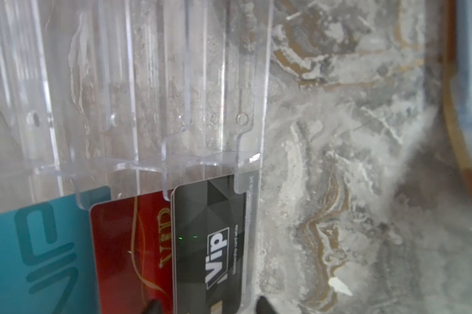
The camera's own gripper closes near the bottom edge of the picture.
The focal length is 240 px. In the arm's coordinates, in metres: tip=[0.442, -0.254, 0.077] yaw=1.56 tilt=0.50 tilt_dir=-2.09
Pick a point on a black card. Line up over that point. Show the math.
Black card: at (209, 250)
Spot straight below the gripper: (239, 254)
Gap right in the image: about -0.011 m
Gap up in the image: about 0.009 m
Image right, in the arm's axes = (cos(yaw), sin(yaw)) = (cos(1.56), sin(1.56)) = (0.011, 1.000)
Image up, in the arm's axes = (-sin(yaw), cos(yaw)) = (-1.000, 0.011)
Move = gap right * image right + gap up * image up = -0.011 * (0.011, 1.000) + 0.009 * (-1.000, 0.011) = (-0.009, -0.011) m
Target = tip + move = (0.442, -0.254) + (-0.009, -0.011) = (0.433, -0.265) m
Length of the move = sqrt((-0.009)^2 + (-0.011)^2) = 0.014 m
Lined up to begin with (within 0.02 m)? 0.014 < 0.02, so yes
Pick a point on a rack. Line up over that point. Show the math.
Rack: at (132, 66)
Spot straight below the gripper: (239, 254)
Gap right in the image: about -0.079 m
Gap up in the image: about 0.101 m
Image right, in the arm's axes = (cos(yaw), sin(yaw)) = (cos(1.56), sin(1.56)) = (0.011, 1.000)
Image up, in the arm's axes = (-sin(yaw), cos(yaw)) = (-1.000, 0.011)
Move = gap right * image right + gap up * image up = -0.079 * (0.011, 1.000) + 0.101 * (-1.000, 0.011) = (-0.102, -0.078) m
Target = tip + move = (0.442, -0.254) + (-0.102, -0.078) = (0.340, -0.332) m
Length of the move = sqrt((-0.102)^2 + (-0.078)^2) = 0.128 m
Lined up to begin with (within 0.02 m)? 0.128 >= 0.02, so no
